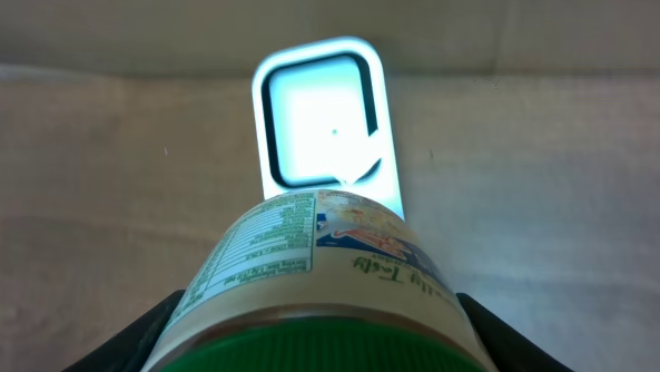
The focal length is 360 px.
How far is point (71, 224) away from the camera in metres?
0.36

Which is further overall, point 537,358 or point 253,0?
point 253,0

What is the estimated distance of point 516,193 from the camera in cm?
25.8

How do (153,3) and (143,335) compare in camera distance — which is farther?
(153,3)

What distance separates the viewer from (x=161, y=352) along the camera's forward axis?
6.1 cm

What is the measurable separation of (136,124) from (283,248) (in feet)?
1.22

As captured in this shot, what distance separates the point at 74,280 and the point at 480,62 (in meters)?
0.41

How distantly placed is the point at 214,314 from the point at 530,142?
0.27 meters

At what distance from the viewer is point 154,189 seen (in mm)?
347

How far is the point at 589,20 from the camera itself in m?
0.22

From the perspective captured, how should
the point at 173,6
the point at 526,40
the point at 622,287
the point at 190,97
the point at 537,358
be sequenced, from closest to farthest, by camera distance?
the point at 537,358 → the point at 622,287 → the point at 526,40 → the point at 173,6 → the point at 190,97

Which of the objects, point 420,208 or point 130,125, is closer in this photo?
point 420,208

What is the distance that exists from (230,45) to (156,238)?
18.9 cm

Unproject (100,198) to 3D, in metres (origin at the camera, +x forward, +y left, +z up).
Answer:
(0.361, 0.232, -0.013)

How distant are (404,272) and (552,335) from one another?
0.683 feet

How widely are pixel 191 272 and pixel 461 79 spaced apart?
279 mm

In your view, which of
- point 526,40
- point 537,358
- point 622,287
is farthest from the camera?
point 526,40

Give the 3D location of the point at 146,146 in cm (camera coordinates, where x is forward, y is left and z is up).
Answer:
(36.9, 18.9, 4.1)

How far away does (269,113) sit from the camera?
0.24m

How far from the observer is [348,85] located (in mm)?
225

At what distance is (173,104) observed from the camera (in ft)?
1.24

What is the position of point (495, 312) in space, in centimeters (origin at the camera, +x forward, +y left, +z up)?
(23.8, -10.9, -8.3)

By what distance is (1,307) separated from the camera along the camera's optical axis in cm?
34.8
